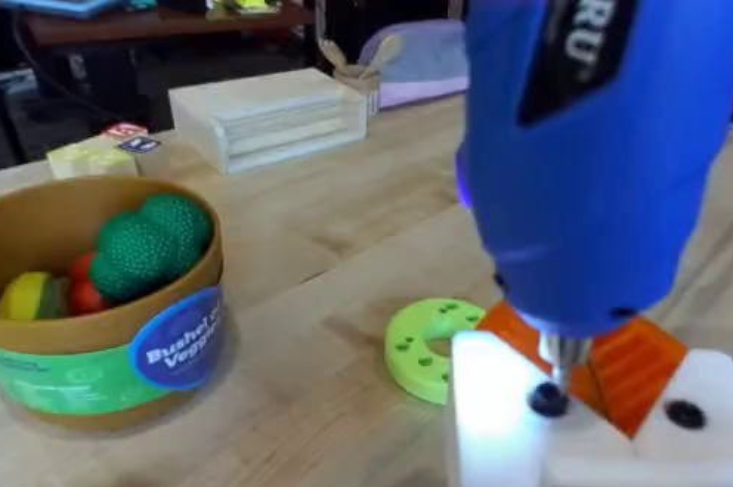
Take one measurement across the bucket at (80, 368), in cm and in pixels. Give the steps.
Physical size ≈ 15.5 cm
Opposite edges: (90, 177), (90, 430)
Size in the image = 430 − 177 = 253 px
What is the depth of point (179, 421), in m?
0.32
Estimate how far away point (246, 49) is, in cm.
333.7
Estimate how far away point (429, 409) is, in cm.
34.7
